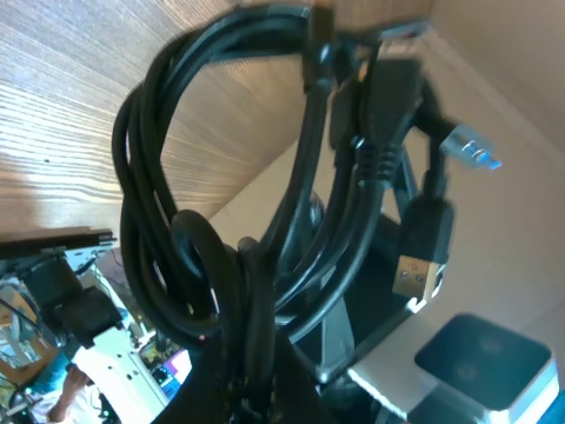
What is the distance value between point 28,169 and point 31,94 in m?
0.104

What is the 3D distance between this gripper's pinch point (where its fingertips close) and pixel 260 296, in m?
0.015

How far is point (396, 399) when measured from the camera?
0.577 feet

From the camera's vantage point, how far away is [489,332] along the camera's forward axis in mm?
179

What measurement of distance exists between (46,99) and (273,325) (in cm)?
34.3

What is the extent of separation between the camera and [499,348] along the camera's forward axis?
171 mm

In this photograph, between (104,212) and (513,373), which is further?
(104,212)

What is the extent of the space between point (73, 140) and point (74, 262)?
0.244 metres

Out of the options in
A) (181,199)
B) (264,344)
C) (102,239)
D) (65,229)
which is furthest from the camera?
(181,199)

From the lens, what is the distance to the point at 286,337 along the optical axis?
0.283ft

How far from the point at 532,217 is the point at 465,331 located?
79.2 centimetres

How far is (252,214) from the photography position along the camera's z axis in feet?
3.246

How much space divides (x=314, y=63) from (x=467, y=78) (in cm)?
87.4

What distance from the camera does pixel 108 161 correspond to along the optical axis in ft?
1.554

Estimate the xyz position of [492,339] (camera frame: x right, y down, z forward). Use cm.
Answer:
(9.2, 5.7, 17.5)

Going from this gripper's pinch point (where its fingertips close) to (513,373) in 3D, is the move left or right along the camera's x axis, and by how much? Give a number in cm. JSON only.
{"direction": "right", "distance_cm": 10.2}

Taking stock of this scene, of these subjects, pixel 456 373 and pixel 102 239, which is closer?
pixel 456 373

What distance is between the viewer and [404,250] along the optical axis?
0.631ft

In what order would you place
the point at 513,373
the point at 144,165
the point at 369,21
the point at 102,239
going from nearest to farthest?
the point at 144,165 → the point at 513,373 → the point at 102,239 → the point at 369,21

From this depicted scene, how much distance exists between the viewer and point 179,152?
58.4 centimetres

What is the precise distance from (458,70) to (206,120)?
2.003 ft

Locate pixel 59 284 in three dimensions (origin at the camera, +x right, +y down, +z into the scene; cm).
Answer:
(-30.5, 9.9, 49.7)

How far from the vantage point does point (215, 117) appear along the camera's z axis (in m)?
0.570

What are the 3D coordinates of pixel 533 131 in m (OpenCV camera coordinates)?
(0.524, -0.169, 0.837)

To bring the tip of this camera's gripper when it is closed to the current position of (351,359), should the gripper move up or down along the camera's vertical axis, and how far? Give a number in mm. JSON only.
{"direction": "down", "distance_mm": 33}

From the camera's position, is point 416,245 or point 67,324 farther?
point 67,324

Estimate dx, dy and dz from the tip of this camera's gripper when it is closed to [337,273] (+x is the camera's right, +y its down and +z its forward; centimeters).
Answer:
(2.8, -1.2, 4.0)
